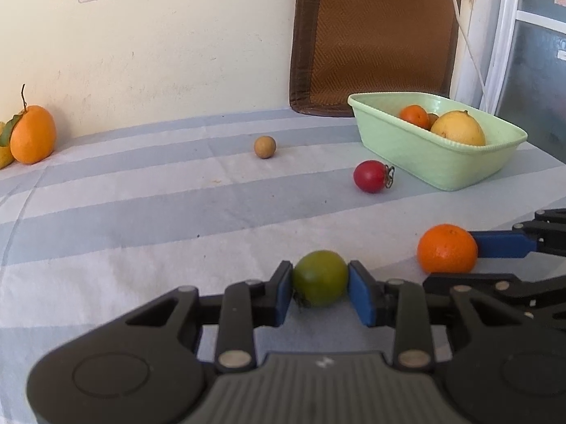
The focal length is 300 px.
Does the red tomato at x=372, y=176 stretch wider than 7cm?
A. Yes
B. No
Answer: B. No
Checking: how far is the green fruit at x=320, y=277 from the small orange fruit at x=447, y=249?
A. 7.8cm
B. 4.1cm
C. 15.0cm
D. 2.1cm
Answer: A. 7.8cm
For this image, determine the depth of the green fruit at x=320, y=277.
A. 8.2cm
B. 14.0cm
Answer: B. 14.0cm
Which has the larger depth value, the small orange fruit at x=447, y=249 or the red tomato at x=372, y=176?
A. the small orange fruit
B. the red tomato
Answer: B. the red tomato
